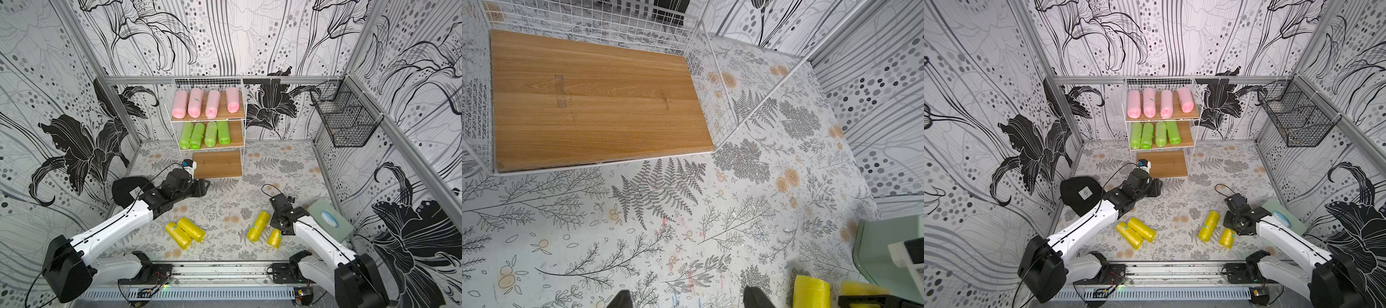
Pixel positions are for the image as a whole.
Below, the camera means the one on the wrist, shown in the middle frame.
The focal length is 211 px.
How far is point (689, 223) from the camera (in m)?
0.309
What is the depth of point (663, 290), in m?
0.265
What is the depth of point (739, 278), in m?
0.312
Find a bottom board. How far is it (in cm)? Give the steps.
Position in the image: (594, 99)
Edges: (492, 101), (696, 95)
Size in the image = √((696 − 492)² + (101 − 95)²) = 204 px
Actual size ≈ 28.6 cm
Distance from the camera = focal length × actual size ÷ size in the image = 211 × 28.6 ÷ 204 = 29.6 cm
